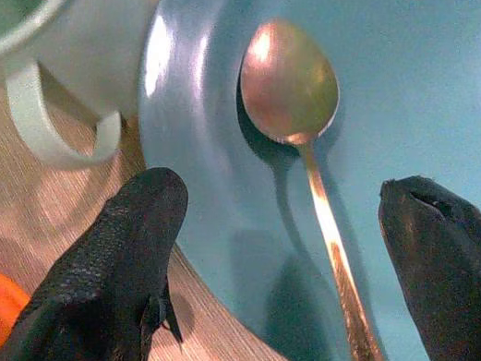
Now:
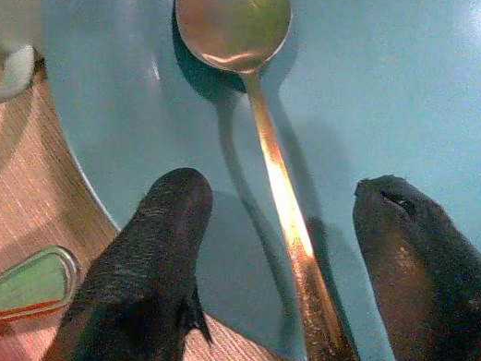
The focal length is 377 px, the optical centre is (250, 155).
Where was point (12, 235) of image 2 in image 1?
hidden
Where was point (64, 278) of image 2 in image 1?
hidden
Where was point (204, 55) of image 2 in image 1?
[265, 127]
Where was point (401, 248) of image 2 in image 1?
on the gripper
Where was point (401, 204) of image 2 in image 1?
on the gripper
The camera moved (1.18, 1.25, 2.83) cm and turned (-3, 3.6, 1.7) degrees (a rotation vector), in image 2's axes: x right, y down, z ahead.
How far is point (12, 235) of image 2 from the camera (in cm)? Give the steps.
Same point in image 1: hidden, so can't triangulate
Depth: about 15.0 cm
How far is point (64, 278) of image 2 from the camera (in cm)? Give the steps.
Same point in image 1: hidden, so can't triangulate
Depth: about 14.0 cm
